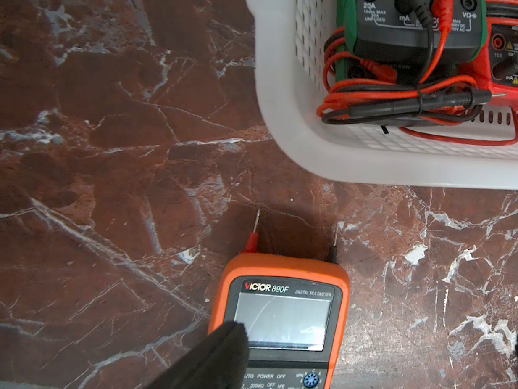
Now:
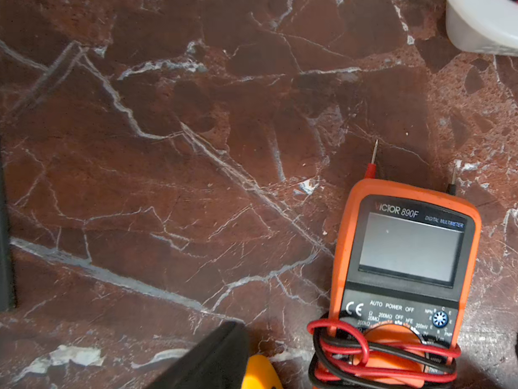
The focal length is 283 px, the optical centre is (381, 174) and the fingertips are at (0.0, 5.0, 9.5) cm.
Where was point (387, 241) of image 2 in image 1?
[257, 317]
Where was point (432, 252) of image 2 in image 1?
[302, 321]
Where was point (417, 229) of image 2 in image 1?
[287, 302]
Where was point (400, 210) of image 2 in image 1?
[271, 287]
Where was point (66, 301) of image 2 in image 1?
out of view
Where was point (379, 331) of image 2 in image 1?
out of view
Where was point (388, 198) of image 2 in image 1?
[258, 278]
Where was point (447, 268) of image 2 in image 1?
[317, 333]
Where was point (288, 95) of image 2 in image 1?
[164, 166]
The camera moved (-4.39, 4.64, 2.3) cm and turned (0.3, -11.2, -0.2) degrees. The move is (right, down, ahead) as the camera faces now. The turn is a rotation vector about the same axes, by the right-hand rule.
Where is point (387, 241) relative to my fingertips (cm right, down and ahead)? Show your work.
Match in image 1: (257, 317)
Lens distortion: small
With the camera's turn undone = (257, 317) rotated by (-0.3, 11.2, 0.2) degrees = (318, 310)
Disparity in x = 318 − 387 = -69 px
Pixels from centre = 318 − 381 = -63 px
Depth = (focal length × move right − pixels from centre × move ahead) ÷ disparity = (283 × (-4.39) − (-63) × 2.3) ÷ (-69) = (-1242.37 − (-144.9)) ÷ (-69) = -1097.47 ÷ (-69) = 15.9 cm
Right of the camera ≈ 0.3 cm
Down from the camera ≈ 3.5 cm
Offset = (right, down, depth) − fingertips = (0.3, 3.5, 15.9) − (0.0, 5.0, 9.5) = (0.3, -1.5, 6.4) cm
If I closed now, would that point be between the fingertips? no
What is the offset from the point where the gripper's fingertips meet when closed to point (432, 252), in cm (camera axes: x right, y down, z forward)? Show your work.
Match in image 1: (302, 321)
Lens distortion: small
With the camera's turn undone = (302, 321) rotated by (-0.3, 11.2, 0.2) degrees = (359, 318)
Disparity in x = 359 − 432 = -73 px
Pixels from centre = 359 − 381 = -22 px
Depth = (focal length × move right − pixels from centre × move ahead) ÷ disparity = (283 × (-4.39) − (-22) × 2.3) ÷ (-73) = (-1242.37 − (-50.6)) ÷ (-73) = -1191.77 ÷ (-73) = 16.3 cm
Right of the camera ≈ 2.9 cm
Down from the camera ≈ 4.2 cm
Offset = (right, down, depth) − fingertips = (2.9, 4.2, 16.3) − (0.0, 5.0, 9.5) = (2.9, -0.8, 6.8) cm
If I closed now, would that point be between the fingertips? no
